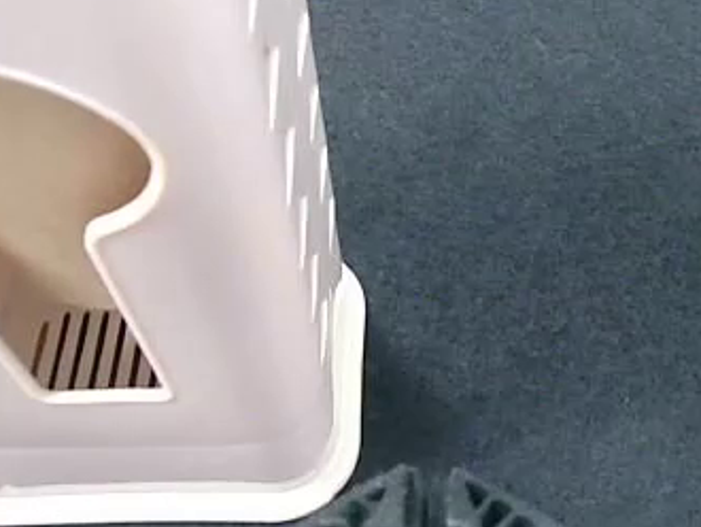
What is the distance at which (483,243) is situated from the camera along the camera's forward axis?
232mm

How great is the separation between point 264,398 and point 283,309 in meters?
0.02

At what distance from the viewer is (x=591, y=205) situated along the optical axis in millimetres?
235

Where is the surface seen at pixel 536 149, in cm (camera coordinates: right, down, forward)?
(4.7, -2.9, 24.6)

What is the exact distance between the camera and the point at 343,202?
9.50 inches

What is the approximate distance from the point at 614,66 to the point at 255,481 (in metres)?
0.15

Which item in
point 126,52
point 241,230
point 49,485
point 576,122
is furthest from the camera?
point 576,122

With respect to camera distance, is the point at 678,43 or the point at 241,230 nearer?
the point at 241,230

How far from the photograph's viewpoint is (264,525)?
197mm

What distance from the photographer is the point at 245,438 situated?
0.570 feet

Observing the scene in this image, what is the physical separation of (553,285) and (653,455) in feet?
0.15

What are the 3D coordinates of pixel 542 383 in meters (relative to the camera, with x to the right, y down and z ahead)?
(0.042, 0.027, 0.210)

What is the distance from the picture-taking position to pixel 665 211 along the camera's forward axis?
0.23 metres

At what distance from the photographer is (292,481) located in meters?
0.19

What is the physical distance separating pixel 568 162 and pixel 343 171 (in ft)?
0.19

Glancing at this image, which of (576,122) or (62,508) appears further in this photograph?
(576,122)

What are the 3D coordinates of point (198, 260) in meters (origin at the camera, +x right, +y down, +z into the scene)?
(-0.020, 0.000, 0.131)

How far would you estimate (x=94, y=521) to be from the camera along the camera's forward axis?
20.1 centimetres

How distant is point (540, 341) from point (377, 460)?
0.05 meters

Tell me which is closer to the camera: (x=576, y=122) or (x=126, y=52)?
(x=126, y=52)

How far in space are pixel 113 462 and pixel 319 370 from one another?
4.2 cm

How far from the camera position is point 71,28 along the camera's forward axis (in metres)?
0.10

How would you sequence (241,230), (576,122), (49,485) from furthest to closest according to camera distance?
(576,122) → (49,485) → (241,230)
